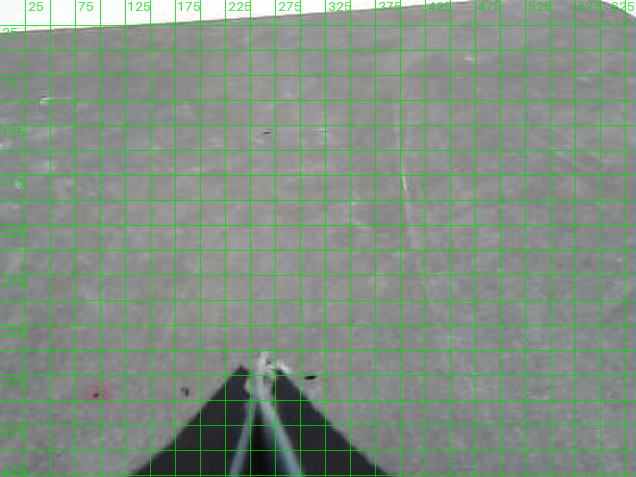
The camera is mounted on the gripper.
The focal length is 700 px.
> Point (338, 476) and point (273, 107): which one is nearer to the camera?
point (338, 476)
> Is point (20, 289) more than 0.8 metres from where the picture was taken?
no
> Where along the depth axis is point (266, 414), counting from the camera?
0.107 metres
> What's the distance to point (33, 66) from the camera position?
0.621 metres
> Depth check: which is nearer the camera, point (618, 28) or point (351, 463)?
point (351, 463)
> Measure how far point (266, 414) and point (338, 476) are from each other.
0.022 metres
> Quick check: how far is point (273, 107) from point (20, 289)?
0.257 metres
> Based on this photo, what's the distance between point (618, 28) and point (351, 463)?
0.695 metres
